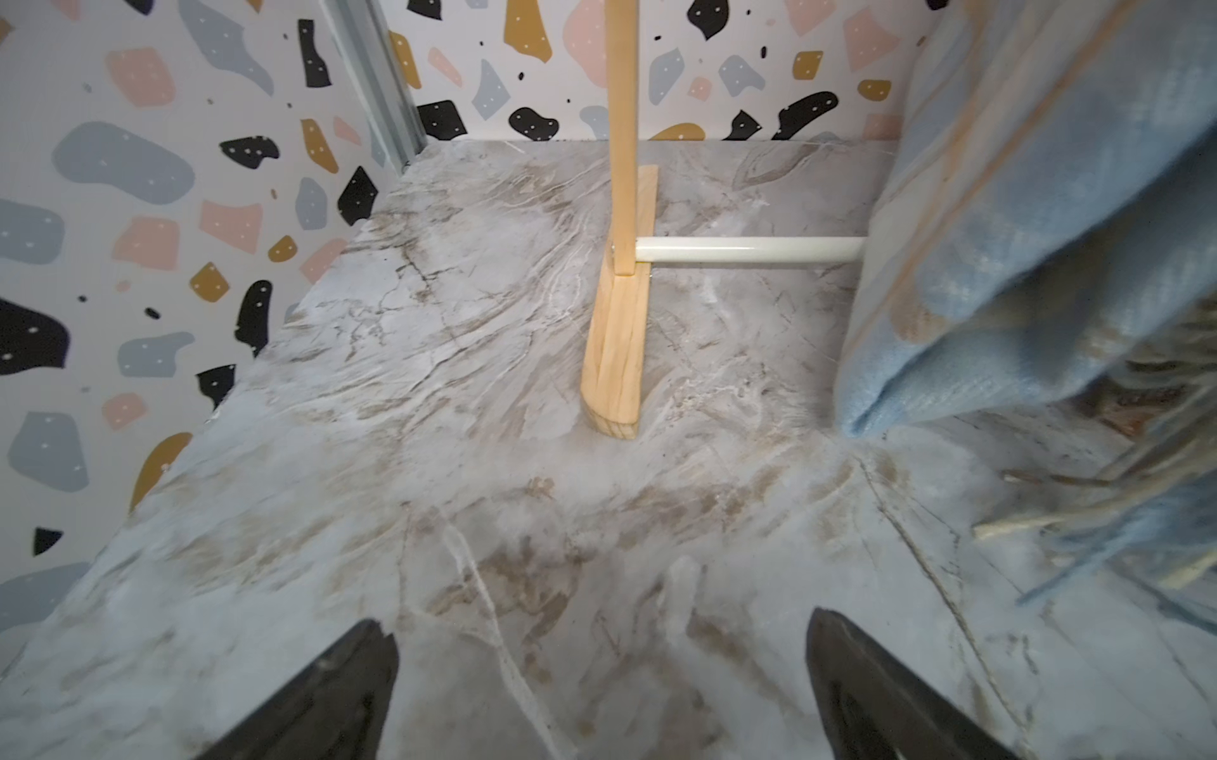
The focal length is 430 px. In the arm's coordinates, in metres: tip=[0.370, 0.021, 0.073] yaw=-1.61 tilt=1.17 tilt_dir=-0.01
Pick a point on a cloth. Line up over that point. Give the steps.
Cloth: at (1041, 246)
Going straight down, the gripper lands at: (613, 683)
Gap right in the image ≈ 0.110 m
Gap up in the image ≈ 0.070 m
Image right, in the arm's axes = (cos(yaw), sin(yaw)) = (cos(-1.61), sin(-1.61)) = (-0.039, -0.999)
Image up, in the arm's axes = (-sin(yaw), cos(yaw)) = (0.999, -0.039)
Move = gap right × image right + gap up × image up = 0.110 × (-0.039, -0.999) + 0.070 × (0.999, -0.039) = (0.066, -0.113) m
Goal = tip + move = (0.370, 0.021) + (0.066, -0.113) = (0.436, -0.092) m
Length of the move = √(0.066² + (-0.113)²) = 0.131 m
Already lined up (within 0.02 m)? 0.131 ≥ 0.02, so no
